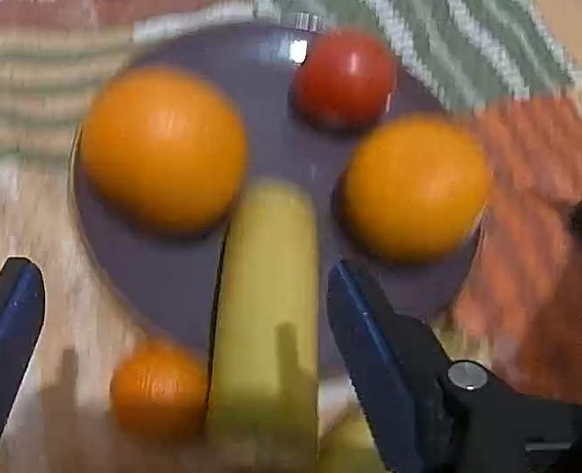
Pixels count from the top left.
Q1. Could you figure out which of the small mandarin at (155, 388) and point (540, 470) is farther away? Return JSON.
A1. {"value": "small mandarin at (155, 388)"}

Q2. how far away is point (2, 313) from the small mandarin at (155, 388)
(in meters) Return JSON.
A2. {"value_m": 0.096}

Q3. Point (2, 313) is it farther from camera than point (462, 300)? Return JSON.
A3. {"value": false}

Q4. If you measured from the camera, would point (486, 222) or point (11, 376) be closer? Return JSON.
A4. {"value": "point (11, 376)"}

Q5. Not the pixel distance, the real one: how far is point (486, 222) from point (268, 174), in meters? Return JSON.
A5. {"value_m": 0.112}

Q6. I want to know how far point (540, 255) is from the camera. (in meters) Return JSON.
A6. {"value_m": 0.259}

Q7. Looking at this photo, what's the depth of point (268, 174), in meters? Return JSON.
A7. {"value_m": 0.254}

